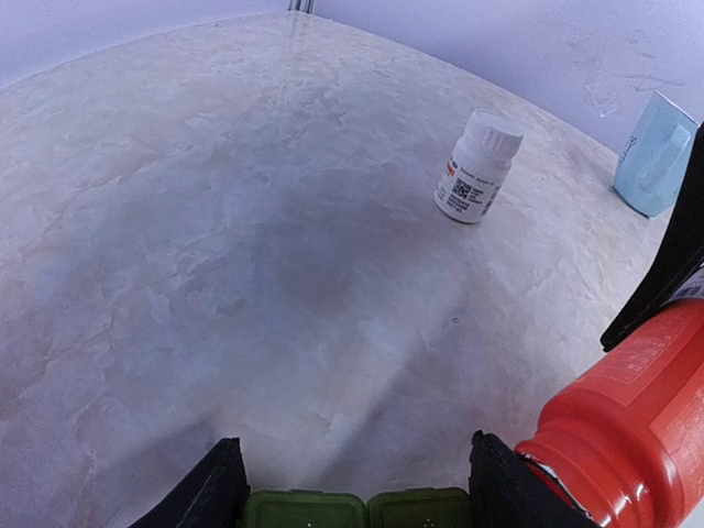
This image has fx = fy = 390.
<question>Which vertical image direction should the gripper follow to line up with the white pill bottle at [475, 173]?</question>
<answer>up</answer>
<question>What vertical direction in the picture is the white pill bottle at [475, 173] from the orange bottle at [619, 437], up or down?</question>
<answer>up</answer>
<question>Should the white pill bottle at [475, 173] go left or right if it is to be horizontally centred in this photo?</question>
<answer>left</answer>
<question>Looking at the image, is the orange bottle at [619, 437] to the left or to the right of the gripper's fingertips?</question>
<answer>right</answer>
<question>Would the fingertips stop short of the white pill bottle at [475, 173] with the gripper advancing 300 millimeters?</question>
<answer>Nope</answer>
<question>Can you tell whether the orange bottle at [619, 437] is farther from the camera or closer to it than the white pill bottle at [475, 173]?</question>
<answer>closer</answer>
